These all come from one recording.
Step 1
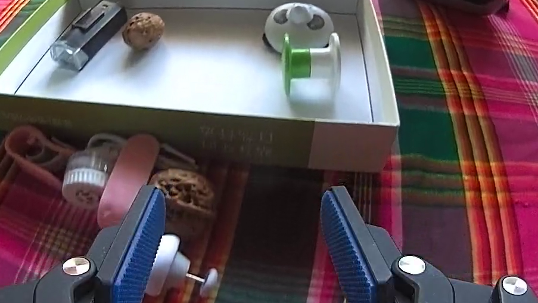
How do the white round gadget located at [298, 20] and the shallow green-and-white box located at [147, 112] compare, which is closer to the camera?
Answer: the shallow green-and-white box
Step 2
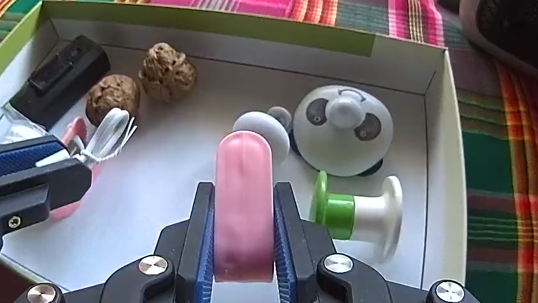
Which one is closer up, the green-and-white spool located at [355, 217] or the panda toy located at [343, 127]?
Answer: the green-and-white spool
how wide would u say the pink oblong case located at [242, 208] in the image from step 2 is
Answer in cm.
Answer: 1.7cm
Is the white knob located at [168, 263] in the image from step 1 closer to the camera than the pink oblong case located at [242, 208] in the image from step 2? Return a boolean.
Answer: false
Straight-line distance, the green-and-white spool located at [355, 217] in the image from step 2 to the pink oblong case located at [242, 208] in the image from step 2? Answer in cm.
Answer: 4.3cm
